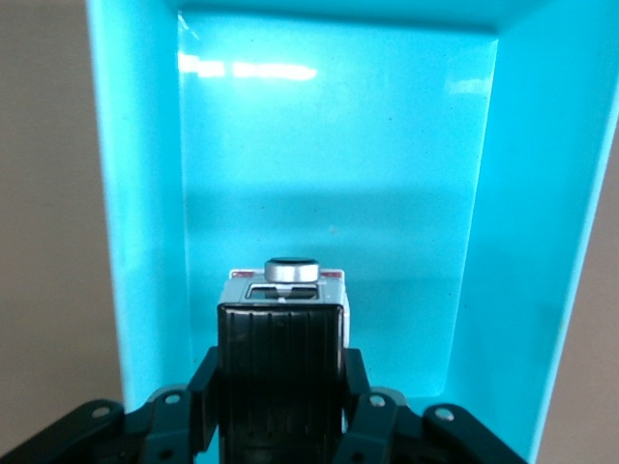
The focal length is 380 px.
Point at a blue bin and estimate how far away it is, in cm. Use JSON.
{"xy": [418, 145], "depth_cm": 27.3}
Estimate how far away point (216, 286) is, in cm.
28.0
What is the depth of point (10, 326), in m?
0.28
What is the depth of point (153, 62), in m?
0.20
